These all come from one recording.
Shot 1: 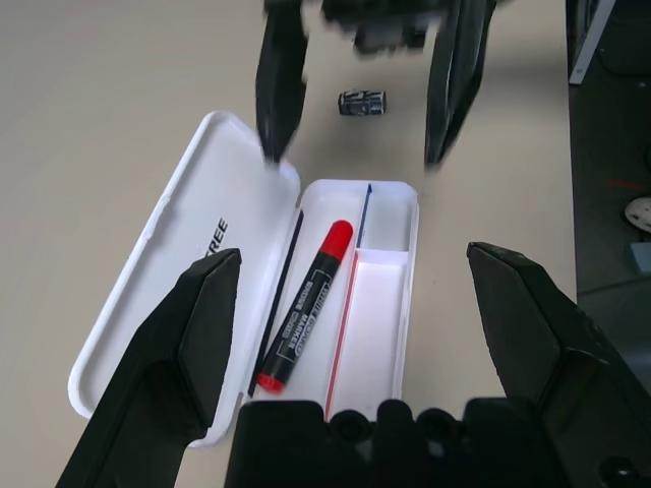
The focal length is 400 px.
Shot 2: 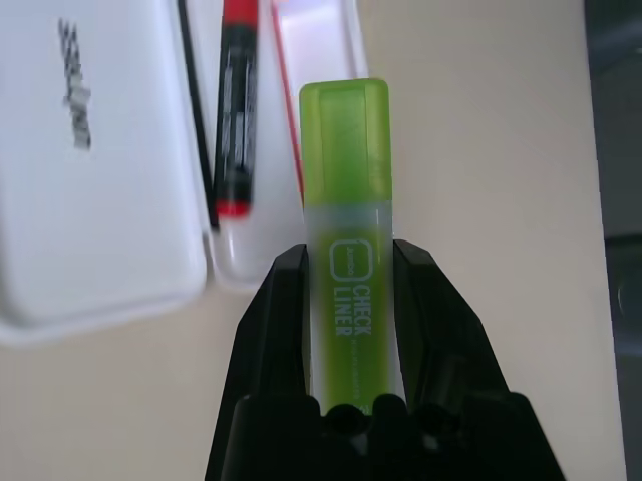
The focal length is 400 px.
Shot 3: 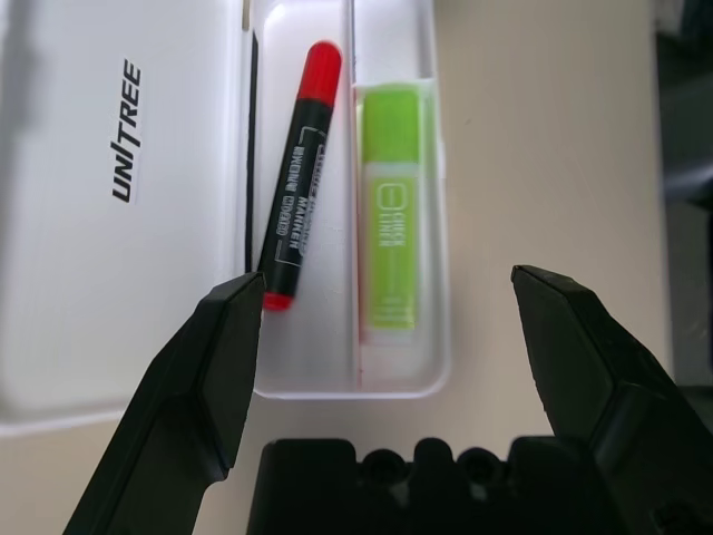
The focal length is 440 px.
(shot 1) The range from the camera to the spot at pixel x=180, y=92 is 43 centimetres.
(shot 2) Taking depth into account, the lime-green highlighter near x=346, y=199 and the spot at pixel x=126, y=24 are 16 centimetres apart.
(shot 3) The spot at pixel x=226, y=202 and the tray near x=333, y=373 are 8 centimetres apart.
